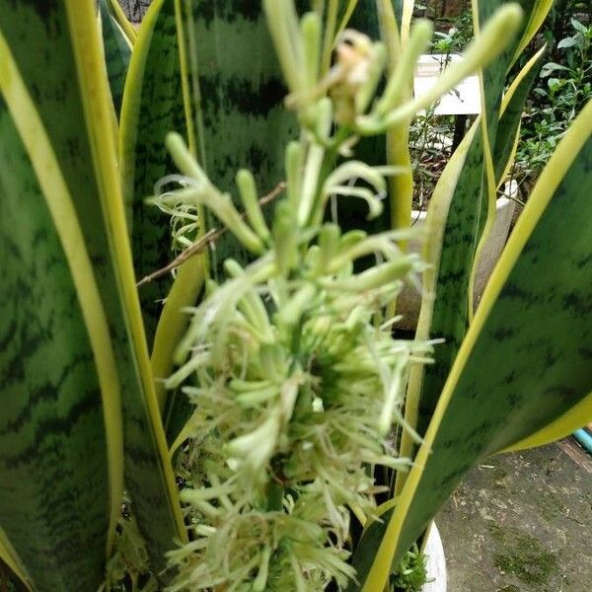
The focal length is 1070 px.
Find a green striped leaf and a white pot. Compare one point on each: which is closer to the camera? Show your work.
Green striped leaf: at (514, 115), depth ≈ 107.4 cm
White pot: at (483, 266), depth ≈ 185.1 cm
Depths: 107.4 < 185.1
Answer: green striped leaf
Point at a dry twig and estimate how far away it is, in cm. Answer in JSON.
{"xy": [203, 243], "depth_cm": 80.6}
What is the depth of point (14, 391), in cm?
80.2
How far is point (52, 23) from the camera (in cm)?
76.0
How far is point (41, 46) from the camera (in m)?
0.767
